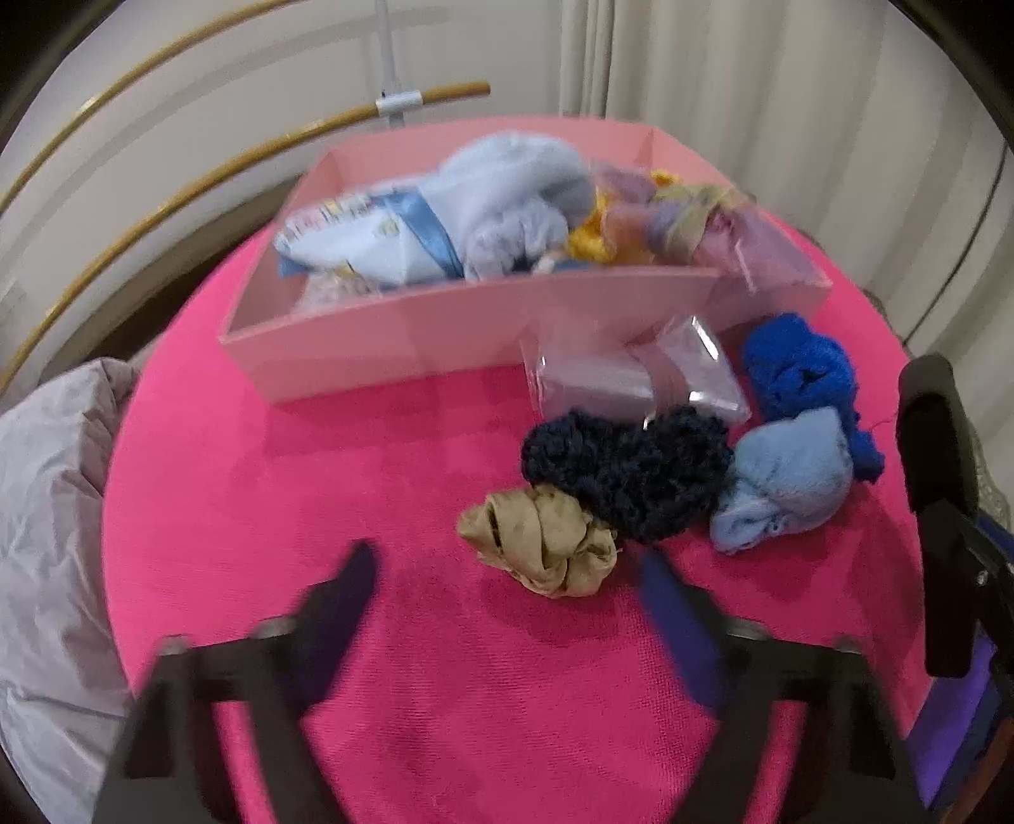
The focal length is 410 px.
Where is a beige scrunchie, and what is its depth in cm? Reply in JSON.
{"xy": [533, 533], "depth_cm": 11.5}
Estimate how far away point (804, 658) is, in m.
0.059
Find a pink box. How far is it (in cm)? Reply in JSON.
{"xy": [413, 333], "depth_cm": 15.9}
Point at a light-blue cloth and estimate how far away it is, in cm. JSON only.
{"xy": [793, 468], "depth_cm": 11.8}
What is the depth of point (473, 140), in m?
0.283
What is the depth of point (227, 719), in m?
0.105
